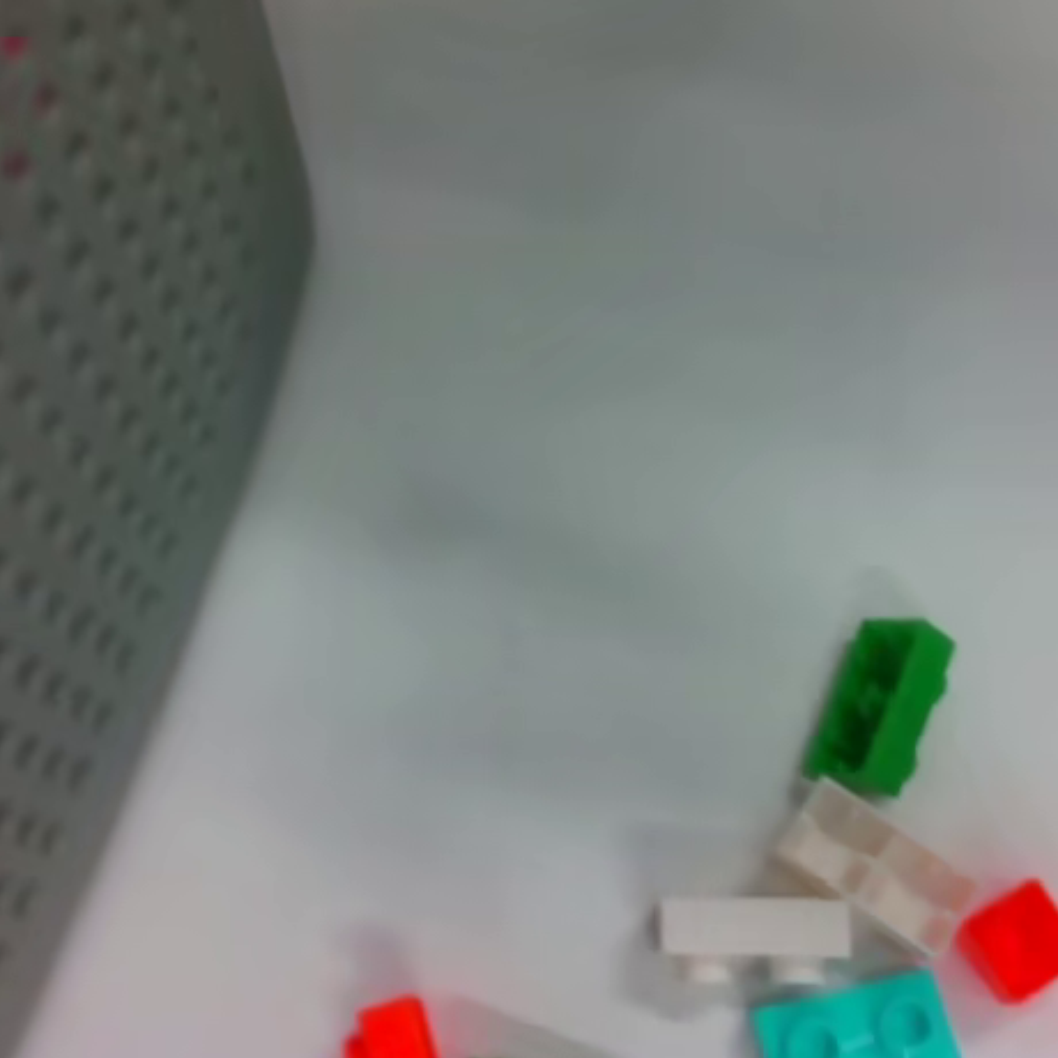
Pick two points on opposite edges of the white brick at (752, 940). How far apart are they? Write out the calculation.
True size: about 3.2 cm
Opposite edges: (661, 940), (849, 940)
Apparent size = 849 - 661 = 188 px
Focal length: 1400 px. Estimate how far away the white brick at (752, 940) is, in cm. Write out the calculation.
Distance from the camera = focal length * true size / apparent size = 1400 * 3.2 / 188 = 23.8 cm
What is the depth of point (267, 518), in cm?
27.7
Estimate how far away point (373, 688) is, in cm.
26.5
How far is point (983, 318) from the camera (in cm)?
28.0
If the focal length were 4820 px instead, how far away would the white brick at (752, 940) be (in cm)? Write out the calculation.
Distance from the camera = focal length * true size / apparent size = 4820 * 3.2 / 188 = 82.0 cm
